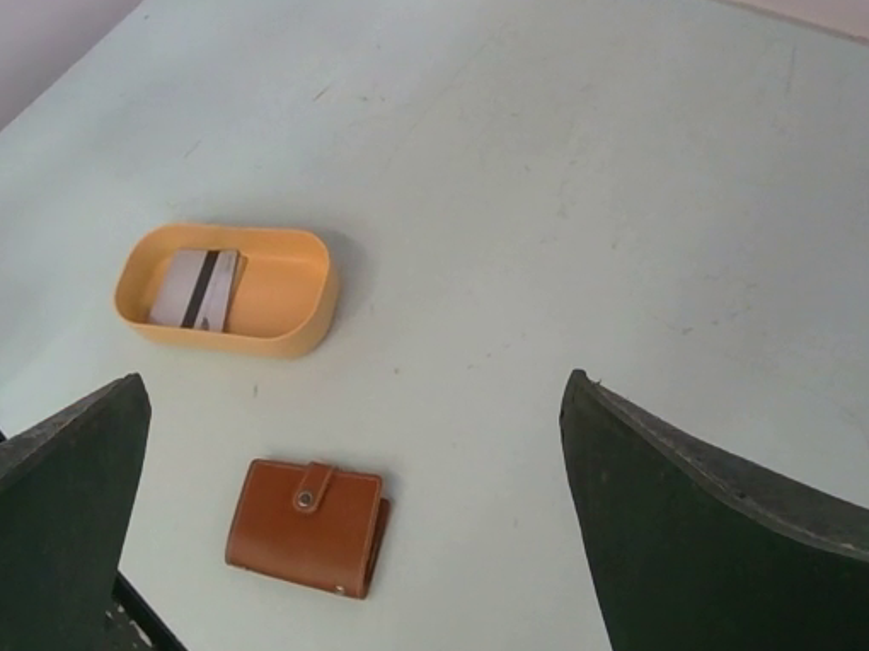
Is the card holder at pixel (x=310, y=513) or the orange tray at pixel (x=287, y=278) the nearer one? the card holder
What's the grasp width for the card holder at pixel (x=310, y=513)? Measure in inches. 4.2 inches
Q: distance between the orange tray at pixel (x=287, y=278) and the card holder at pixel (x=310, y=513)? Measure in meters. 0.209 meters
